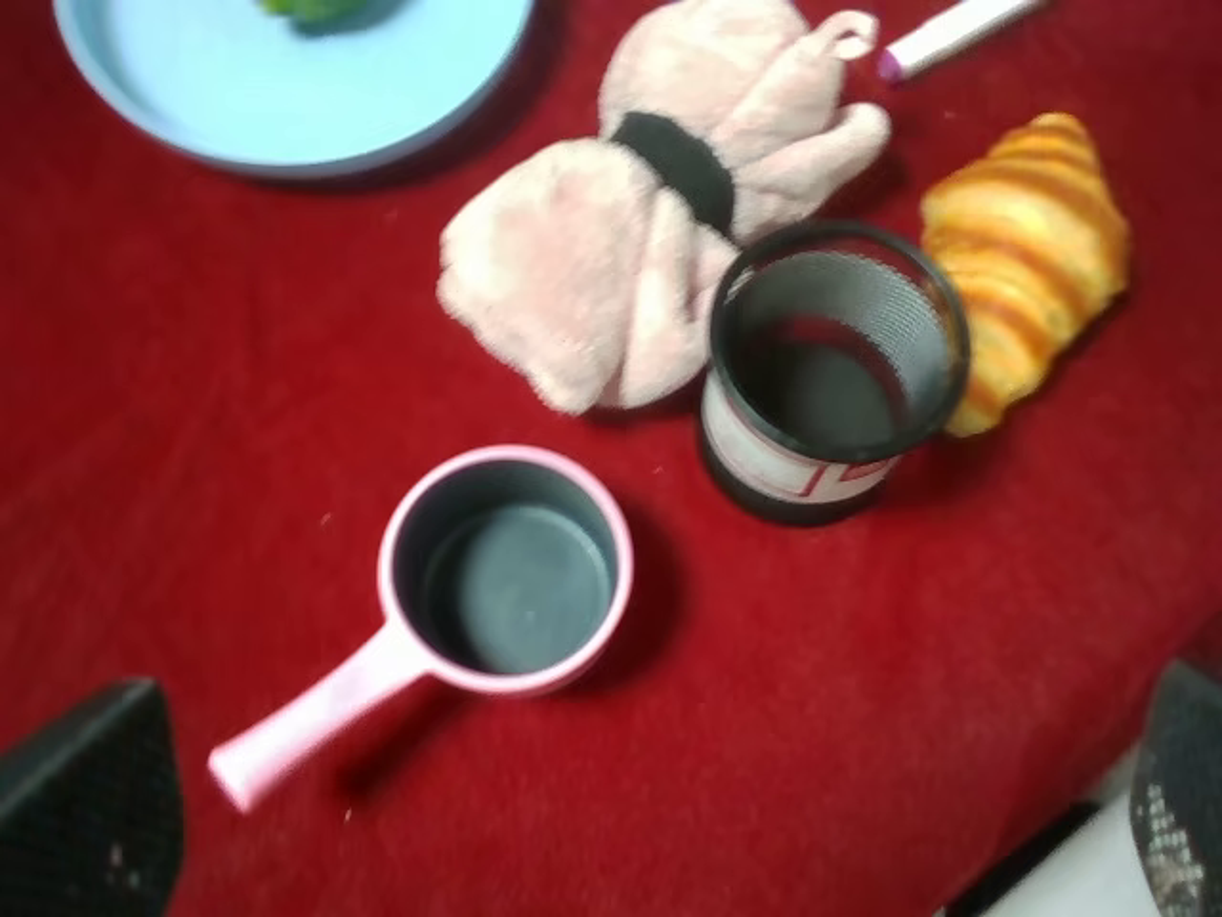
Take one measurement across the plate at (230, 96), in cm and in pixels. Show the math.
Actual span ≈ 17.3 cm
Edges: (96, 92), (508, 92)
Apparent span = 508 − 96 = 412 px
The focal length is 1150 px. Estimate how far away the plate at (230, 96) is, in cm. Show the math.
Distance = focal length × actual span / apparent span = 1150 × 17.3 / 412 = 48.3 cm
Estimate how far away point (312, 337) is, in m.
0.489
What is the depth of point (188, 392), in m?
0.479
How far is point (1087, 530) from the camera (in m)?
0.473
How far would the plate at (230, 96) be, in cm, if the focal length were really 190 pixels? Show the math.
Distance = focal length × actual span / apparent span = 190 × 17.3 / 412 = 8.0 cm
